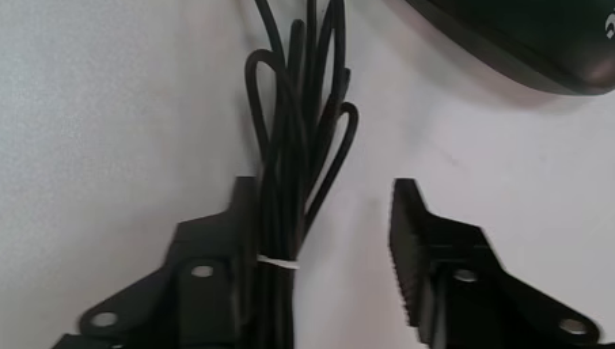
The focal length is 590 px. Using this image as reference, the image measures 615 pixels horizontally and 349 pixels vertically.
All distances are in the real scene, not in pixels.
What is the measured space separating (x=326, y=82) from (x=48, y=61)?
0.082 meters

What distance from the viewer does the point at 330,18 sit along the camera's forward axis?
0.182m

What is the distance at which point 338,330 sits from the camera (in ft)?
0.610

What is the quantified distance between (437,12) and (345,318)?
0.334ft

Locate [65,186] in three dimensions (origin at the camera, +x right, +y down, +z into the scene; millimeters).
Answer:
(-69, 3, 166)

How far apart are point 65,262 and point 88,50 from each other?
61 mm

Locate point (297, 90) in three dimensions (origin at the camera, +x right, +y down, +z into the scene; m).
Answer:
(-0.003, -0.025, 0.176)

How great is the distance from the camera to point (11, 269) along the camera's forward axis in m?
0.161

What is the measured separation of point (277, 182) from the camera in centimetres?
17.1

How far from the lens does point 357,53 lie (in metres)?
0.193

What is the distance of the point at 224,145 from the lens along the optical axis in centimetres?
17.8

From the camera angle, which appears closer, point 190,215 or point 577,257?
point 190,215

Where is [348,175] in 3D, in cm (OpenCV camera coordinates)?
(1.3, 0.1, 19.0)

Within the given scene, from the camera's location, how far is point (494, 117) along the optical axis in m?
0.206

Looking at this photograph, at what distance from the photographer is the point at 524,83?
209 millimetres

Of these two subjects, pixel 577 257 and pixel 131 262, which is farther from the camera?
pixel 577 257

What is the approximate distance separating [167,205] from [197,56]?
4.5 cm

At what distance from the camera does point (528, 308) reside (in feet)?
0.367

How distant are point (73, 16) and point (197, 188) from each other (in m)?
0.060

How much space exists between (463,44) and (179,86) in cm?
9.6

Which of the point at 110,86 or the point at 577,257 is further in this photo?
the point at 577,257
